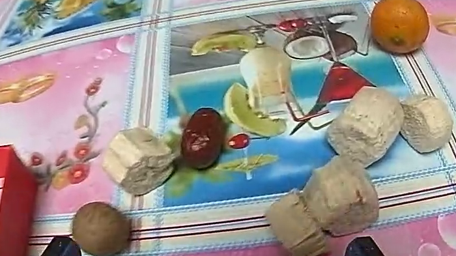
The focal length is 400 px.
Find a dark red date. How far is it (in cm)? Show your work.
Pixel: (204, 128)
Opposite edges: (195, 169), (210, 108)
Size in pixels = √((210 − 195)² + (169 − 108)²) = 63 px
Real size ≈ 2.7 cm
Depth = focal length × real size ÷ size in pixels = 400 × 2.7 ÷ 63 = 17.1 cm
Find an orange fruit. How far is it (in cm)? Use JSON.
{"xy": [400, 25], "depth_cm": 18.2}
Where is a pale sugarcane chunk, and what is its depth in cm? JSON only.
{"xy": [364, 131], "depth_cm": 14.6}
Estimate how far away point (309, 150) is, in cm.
17.2
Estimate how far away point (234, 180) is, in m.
0.168
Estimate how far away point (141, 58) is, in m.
0.232
